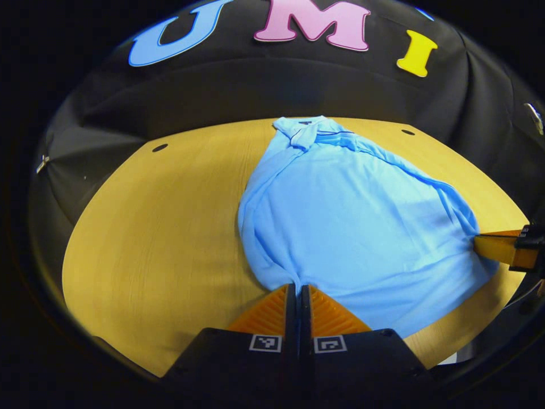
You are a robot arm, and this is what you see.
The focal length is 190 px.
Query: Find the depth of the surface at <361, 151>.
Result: About 32cm.
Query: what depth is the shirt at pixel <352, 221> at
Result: Around 19cm.
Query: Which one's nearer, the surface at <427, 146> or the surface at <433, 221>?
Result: The surface at <433, 221> is the nearer one.
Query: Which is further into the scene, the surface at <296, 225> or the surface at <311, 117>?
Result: Farther: the surface at <311, 117>
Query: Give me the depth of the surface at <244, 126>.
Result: The camera is 50cm from the surface at <244, 126>.
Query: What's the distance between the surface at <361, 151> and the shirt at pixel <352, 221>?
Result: About 21cm.
